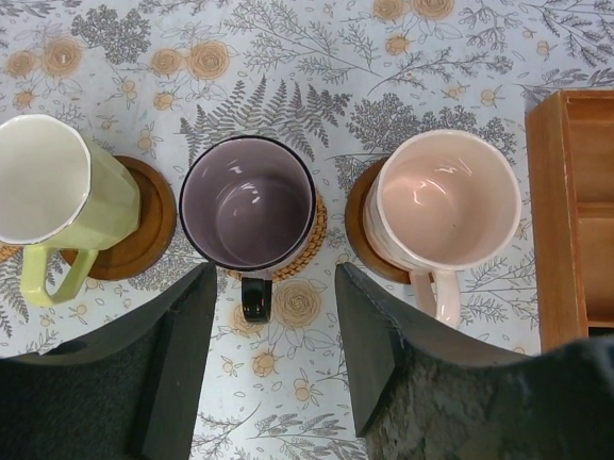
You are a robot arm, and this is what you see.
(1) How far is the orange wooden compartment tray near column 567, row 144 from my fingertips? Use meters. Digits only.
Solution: 0.276
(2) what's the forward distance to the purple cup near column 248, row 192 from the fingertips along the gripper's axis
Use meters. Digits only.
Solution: 0.162
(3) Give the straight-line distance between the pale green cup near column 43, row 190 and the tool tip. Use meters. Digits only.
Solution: 0.244
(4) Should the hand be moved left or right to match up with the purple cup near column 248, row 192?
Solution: left
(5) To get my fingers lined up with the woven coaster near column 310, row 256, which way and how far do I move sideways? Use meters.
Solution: 0.028 right
